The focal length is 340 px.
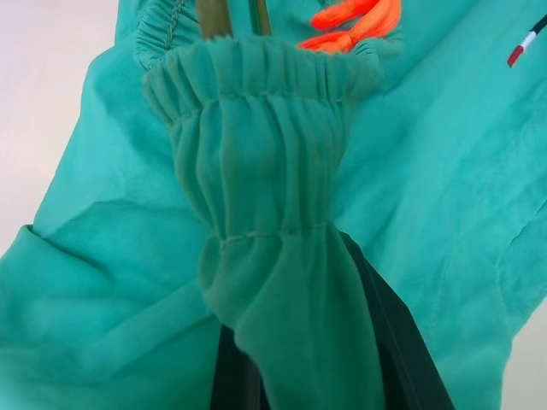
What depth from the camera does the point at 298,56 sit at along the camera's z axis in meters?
0.067

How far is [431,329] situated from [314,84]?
128mm

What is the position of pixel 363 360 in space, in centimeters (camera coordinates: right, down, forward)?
(1.7, 2.8, 6.1)

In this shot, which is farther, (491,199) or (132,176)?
(491,199)

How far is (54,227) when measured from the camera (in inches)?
4.45

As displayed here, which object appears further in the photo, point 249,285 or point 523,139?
point 523,139

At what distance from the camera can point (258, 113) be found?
6.3 centimetres

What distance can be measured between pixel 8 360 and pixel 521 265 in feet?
0.655

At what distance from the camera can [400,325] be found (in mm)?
64

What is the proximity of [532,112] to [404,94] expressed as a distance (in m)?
0.060

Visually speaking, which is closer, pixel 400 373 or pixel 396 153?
pixel 400 373

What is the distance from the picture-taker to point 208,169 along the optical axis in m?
0.063

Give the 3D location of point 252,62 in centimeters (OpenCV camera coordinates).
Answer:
(-0.4, -2.7, 6.3)

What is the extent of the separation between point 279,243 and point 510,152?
0.137m

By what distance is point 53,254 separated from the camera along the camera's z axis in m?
0.112

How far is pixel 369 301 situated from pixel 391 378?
0.014 meters

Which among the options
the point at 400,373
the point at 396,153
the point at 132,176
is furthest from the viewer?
the point at 396,153

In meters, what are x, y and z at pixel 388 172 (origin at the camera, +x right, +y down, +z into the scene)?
(0.046, -0.014, 0.135)

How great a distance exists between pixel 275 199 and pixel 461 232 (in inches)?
4.63

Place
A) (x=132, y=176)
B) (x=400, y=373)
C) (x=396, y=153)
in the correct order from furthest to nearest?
(x=396, y=153) → (x=132, y=176) → (x=400, y=373)

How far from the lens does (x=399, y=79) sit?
0.447 ft

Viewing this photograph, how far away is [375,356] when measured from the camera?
0.061m

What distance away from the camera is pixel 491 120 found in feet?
0.477
